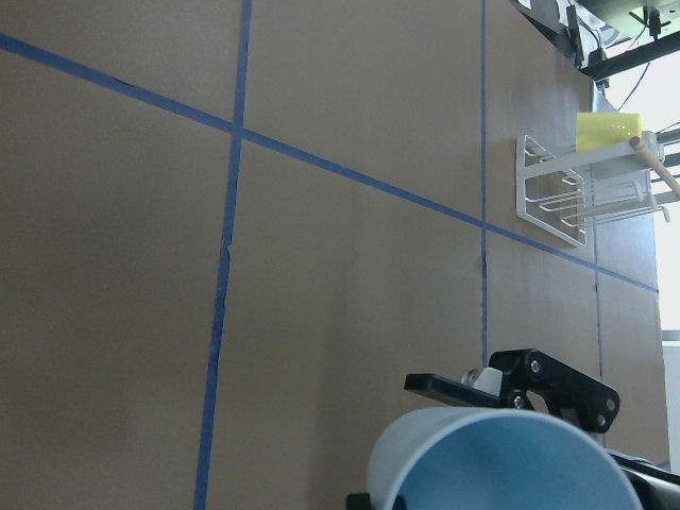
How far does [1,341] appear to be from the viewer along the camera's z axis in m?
0.295

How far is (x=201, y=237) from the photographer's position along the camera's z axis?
391 mm

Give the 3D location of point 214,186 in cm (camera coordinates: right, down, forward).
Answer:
(-10.3, -5.8, 40.4)

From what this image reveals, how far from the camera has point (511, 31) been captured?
0.810 meters

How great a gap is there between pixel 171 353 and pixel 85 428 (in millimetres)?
73

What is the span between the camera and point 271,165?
44.7cm

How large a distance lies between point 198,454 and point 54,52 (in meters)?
0.301

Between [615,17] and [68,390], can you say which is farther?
[615,17]

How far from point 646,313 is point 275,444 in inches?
41.17

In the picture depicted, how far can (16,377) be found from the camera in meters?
0.298

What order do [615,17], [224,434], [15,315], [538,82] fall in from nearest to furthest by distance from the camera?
[15,315]
[224,434]
[538,82]
[615,17]

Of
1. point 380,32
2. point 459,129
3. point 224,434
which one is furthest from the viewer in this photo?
point 459,129

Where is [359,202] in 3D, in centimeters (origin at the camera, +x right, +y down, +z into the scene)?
(2.0, -5.8, 52.0)

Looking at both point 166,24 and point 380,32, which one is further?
point 380,32

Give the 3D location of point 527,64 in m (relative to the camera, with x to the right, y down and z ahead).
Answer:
(0.318, -0.329, 0.839)

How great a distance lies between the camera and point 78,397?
0.320 metres

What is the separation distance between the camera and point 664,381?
1.175 m

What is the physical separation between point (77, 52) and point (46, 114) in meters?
0.052

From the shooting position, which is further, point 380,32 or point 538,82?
point 538,82

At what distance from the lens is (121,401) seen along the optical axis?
338 millimetres

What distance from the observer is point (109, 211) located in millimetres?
346

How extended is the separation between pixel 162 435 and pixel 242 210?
0.607ft

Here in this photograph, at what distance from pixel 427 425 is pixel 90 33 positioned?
345 millimetres
